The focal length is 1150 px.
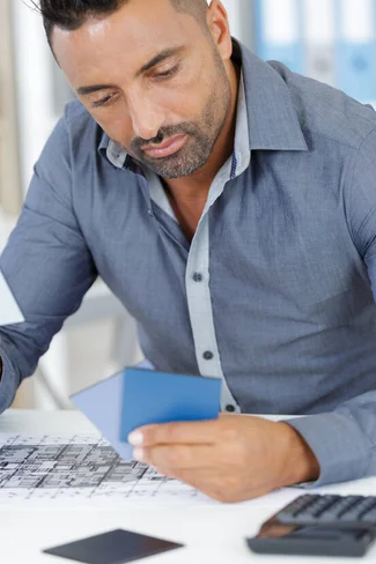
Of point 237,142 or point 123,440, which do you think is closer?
point 123,440

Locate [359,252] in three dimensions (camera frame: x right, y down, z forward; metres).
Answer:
(0.23, -0.04, 1.57)

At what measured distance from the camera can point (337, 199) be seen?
1.55m

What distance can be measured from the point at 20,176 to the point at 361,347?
302 centimetres

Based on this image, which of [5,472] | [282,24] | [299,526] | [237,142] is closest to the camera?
[299,526]

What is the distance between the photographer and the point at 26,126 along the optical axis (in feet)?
13.2

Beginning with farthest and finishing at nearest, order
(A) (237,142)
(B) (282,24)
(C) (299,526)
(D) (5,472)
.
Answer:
1. (B) (282,24)
2. (A) (237,142)
3. (D) (5,472)
4. (C) (299,526)

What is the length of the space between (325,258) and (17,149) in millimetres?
3075

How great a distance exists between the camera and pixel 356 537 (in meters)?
1.01

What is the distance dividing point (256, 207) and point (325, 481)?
1.69 feet

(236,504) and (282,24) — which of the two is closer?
(236,504)

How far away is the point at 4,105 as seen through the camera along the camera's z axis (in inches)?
177

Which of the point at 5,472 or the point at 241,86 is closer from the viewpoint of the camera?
the point at 5,472

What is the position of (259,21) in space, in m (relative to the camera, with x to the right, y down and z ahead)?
(0.22, -0.81, 3.53)

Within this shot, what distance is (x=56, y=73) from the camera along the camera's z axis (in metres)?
4.06

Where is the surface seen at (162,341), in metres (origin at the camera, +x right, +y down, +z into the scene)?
(-0.04, 0.09, 1.77)

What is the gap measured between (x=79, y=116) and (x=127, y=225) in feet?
0.69

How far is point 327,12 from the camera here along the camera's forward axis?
137 inches

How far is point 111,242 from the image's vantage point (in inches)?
68.0

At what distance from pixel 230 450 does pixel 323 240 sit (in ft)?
1.67

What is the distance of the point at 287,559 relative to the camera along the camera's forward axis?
1.02 m

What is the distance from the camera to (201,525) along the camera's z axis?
1.11 meters

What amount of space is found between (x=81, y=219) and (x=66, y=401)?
1.88 m
